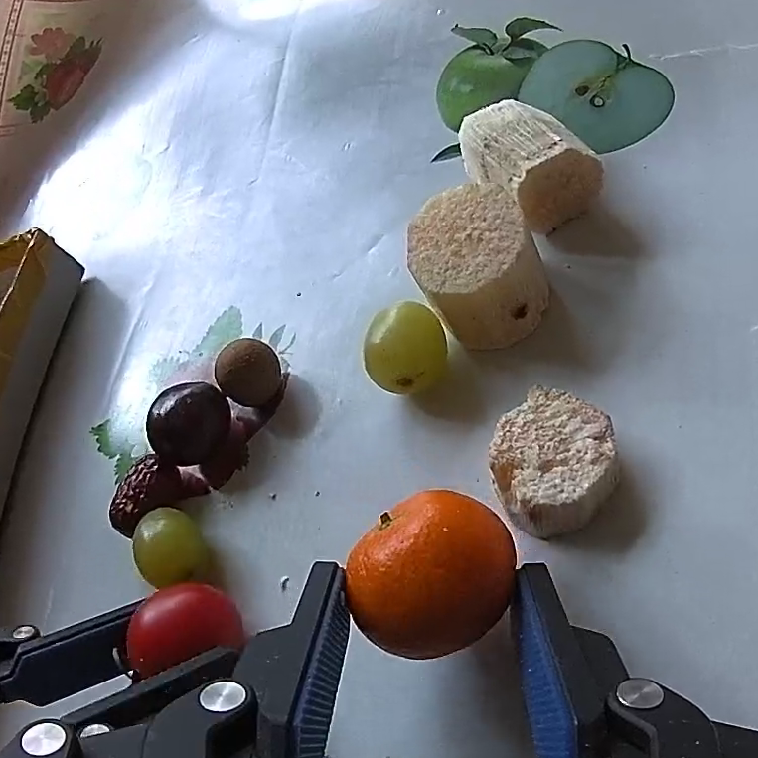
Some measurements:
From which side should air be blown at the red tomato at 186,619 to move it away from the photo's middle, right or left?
Right

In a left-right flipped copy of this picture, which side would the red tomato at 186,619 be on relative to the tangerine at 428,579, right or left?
Right

